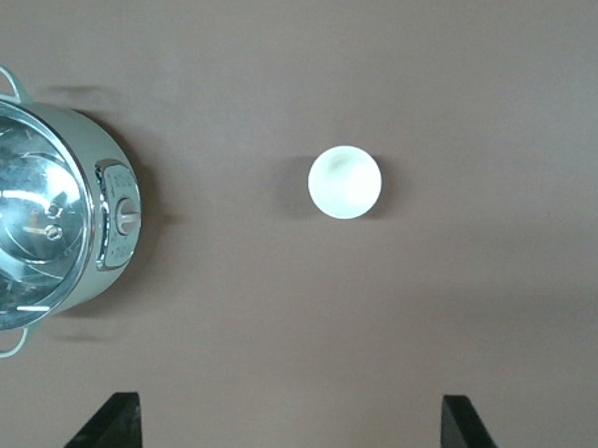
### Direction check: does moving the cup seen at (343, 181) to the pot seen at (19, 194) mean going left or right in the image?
left

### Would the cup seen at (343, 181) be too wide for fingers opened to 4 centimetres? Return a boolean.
true

